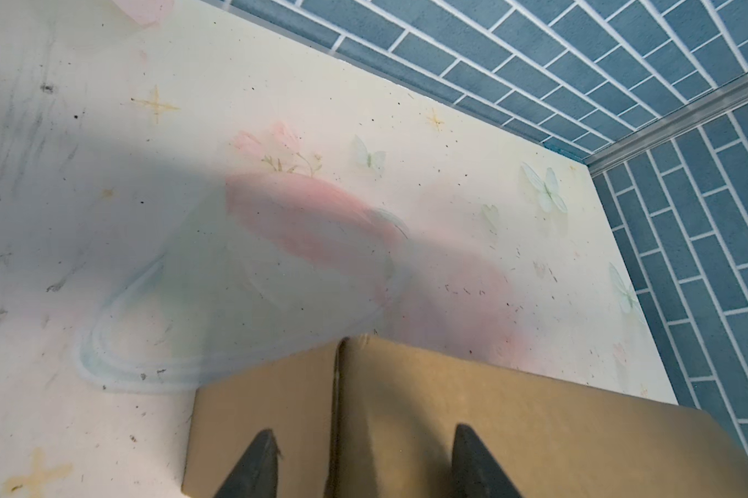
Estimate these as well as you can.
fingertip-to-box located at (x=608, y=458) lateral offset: right 3.7 inches
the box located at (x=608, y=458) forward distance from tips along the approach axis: 1.0 inches
